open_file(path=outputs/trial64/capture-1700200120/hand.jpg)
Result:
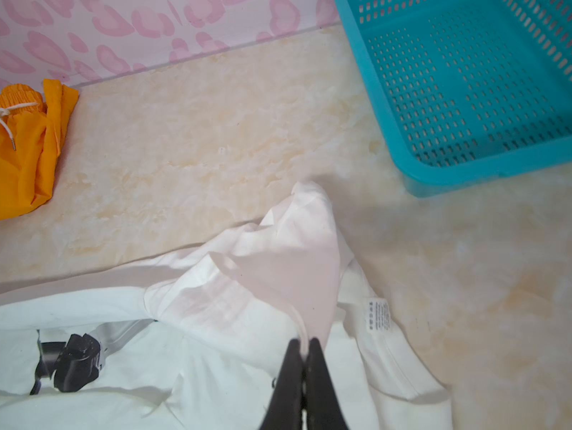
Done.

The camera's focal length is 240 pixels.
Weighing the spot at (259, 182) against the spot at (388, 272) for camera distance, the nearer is the spot at (388, 272).
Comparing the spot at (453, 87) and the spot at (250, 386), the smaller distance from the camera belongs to the spot at (250, 386).
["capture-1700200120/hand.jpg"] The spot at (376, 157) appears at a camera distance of 0.295 meters.
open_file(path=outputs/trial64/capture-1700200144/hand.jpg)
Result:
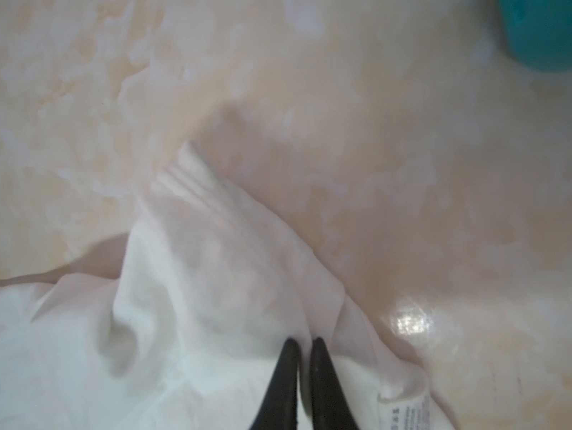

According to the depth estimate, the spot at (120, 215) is 0.142 meters from the camera.
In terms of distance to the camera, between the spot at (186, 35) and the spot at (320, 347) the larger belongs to the spot at (186, 35).
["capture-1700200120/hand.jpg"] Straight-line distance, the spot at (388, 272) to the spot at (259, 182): 0.193 meters.
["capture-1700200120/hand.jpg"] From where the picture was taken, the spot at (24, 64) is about 0.558 meters away.
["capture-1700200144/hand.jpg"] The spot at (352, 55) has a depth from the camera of 0.100 meters.
